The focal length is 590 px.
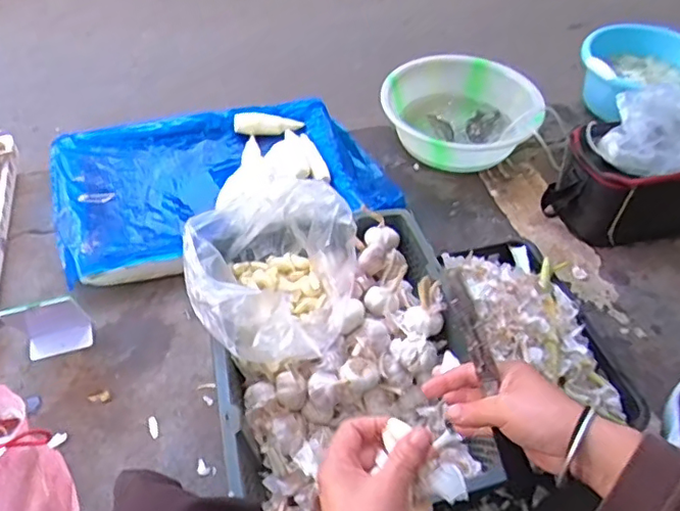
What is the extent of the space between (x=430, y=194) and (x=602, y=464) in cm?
97.9

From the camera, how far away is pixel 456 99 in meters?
1.579

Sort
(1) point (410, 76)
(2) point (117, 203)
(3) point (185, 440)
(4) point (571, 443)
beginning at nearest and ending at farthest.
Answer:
1. (4) point (571, 443)
2. (3) point (185, 440)
3. (2) point (117, 203)
4. (1) point (410, 76)

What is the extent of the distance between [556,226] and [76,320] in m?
1.034

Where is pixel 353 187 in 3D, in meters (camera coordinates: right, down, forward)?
(0.032, -0.155, 1.349)

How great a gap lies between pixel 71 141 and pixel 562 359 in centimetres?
115.9

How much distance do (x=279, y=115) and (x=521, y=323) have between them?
871 mm

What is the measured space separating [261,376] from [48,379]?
0.457 meters

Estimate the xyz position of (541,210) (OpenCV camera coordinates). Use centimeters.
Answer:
(46.7, -10.5, 136.7)

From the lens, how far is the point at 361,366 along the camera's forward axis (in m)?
0.823

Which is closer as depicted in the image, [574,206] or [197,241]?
[197,241]

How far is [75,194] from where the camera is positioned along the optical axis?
127.0 cm

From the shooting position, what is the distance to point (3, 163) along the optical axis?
1.354 meters

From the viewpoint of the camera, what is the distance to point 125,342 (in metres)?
1.108

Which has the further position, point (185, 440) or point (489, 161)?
point (489, 161)

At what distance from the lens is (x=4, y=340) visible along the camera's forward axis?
1084 millimetres

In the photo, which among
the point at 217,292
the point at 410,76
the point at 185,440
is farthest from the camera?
the point at 410,76

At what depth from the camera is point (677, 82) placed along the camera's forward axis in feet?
5.571

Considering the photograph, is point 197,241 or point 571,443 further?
point 197,241

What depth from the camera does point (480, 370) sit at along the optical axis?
1.604ft

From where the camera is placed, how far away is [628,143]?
3.891ft

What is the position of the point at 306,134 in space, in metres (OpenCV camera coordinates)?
(-0.082, -0.299, 1.457)

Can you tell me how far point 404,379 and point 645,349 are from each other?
1.960 ft
